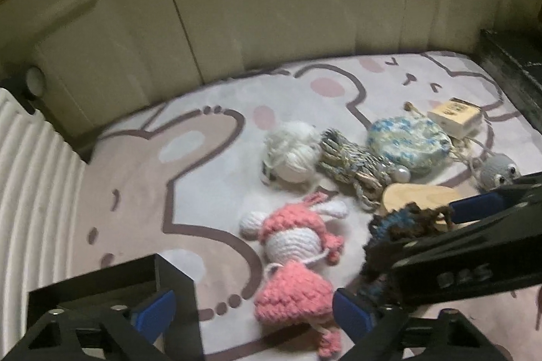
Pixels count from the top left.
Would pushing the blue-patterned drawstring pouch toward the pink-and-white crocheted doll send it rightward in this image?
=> no
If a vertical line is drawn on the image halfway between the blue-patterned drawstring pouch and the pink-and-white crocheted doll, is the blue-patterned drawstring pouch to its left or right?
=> right
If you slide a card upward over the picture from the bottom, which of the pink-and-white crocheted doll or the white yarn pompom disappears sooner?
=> the pink-and-white crocheted doll
